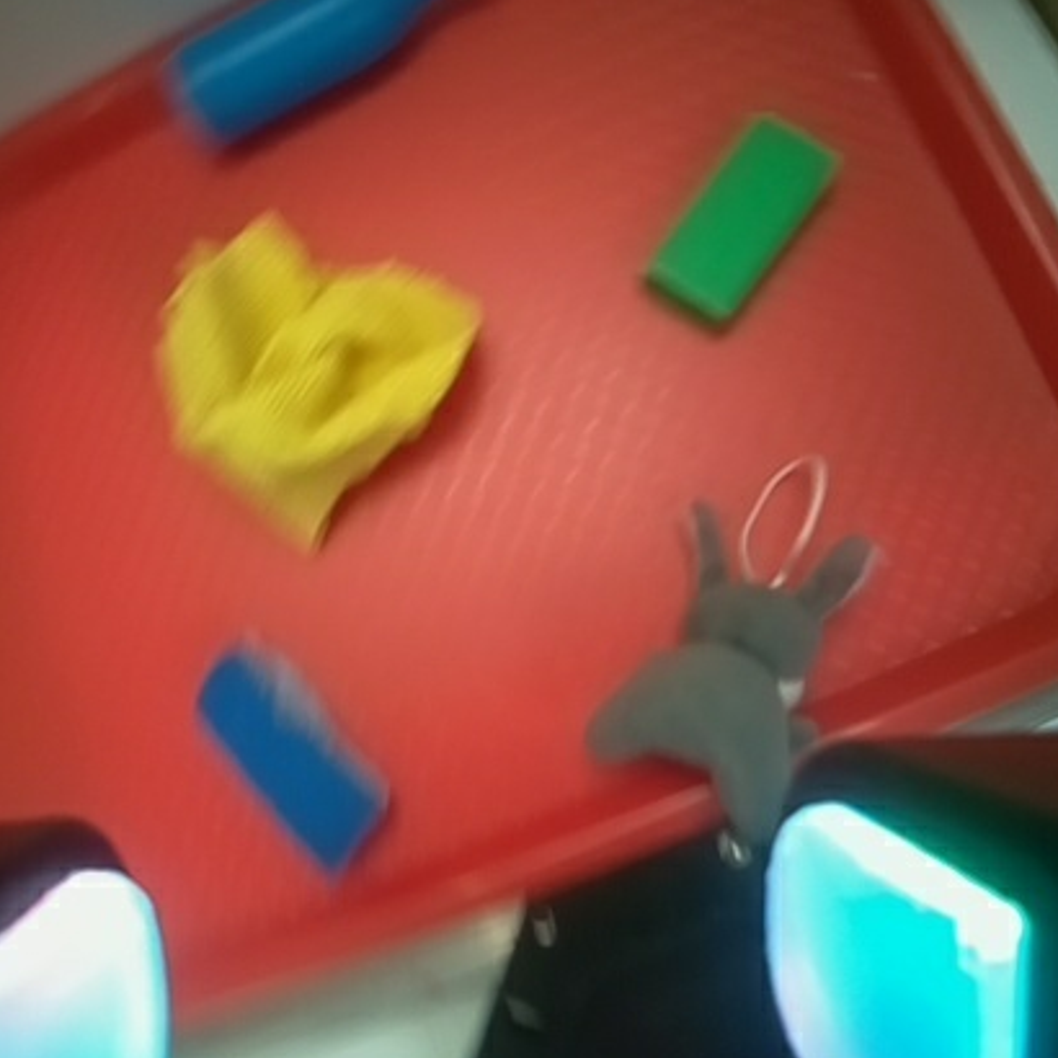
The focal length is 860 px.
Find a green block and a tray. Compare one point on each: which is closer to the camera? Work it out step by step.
Green block: pixel (775, 171), depth ≈ 25.4 cm
Tray: pixel (45, 576), depth ≈ 29.9 cm
Depths: 25.4 < 29.9
Closer to the camera: green block
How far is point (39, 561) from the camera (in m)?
0.299
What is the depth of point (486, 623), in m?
0.269
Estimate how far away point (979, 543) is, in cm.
24.8
